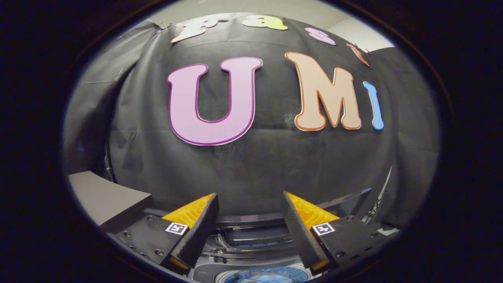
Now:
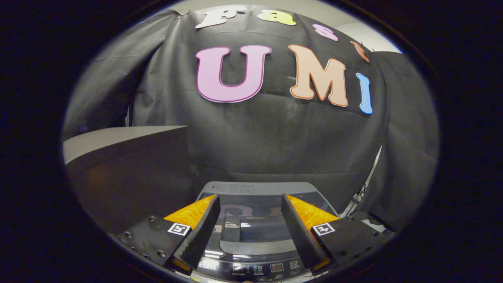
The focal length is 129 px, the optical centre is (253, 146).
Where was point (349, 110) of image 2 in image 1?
[363, 130]
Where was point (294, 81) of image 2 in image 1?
[299, 105]
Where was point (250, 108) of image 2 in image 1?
[242, 151]
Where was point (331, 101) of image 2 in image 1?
[344, 126]
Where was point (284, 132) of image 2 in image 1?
[290, 177]
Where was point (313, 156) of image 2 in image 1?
[326, 197]
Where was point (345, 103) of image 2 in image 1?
[358, 125]
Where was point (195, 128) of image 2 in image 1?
[175, 179]
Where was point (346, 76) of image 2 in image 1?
[355, 88]
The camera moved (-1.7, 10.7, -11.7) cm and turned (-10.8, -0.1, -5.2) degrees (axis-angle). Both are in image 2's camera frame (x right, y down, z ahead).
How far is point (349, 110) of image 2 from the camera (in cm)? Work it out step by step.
In image 1: (363, 130)
Lens distortion: too large to triangulate
Depth by eye ≈ 47.0 cm
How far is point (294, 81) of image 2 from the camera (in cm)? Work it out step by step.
In image 1: (299, 105)
Lens distortion: too large to triangulate
Depth by eye ≈ 42.4 cm
